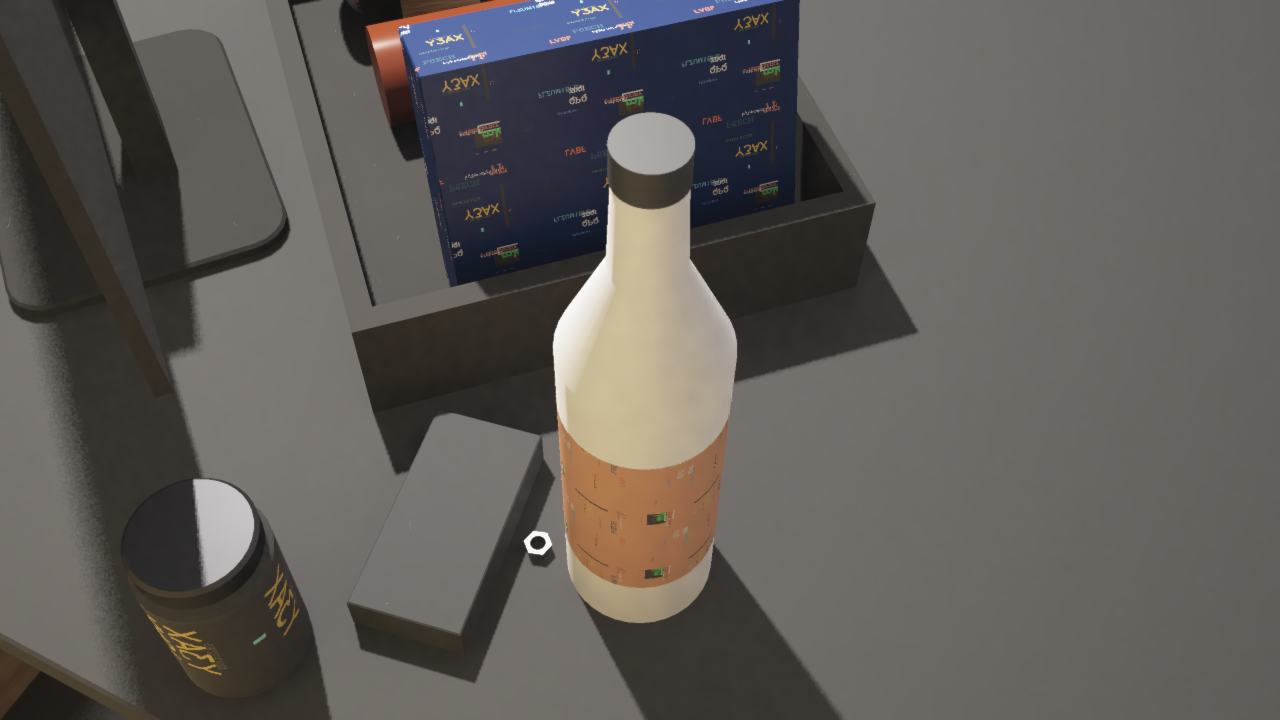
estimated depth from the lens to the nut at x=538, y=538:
27 inches
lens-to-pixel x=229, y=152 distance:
33 inches
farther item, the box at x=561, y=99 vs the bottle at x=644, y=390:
The box
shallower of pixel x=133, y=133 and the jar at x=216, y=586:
The jar at x=216, y=586
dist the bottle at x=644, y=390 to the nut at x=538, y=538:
8 inches
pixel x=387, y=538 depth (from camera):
26 inches
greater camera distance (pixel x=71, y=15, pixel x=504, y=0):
Pixel x=504, y=0
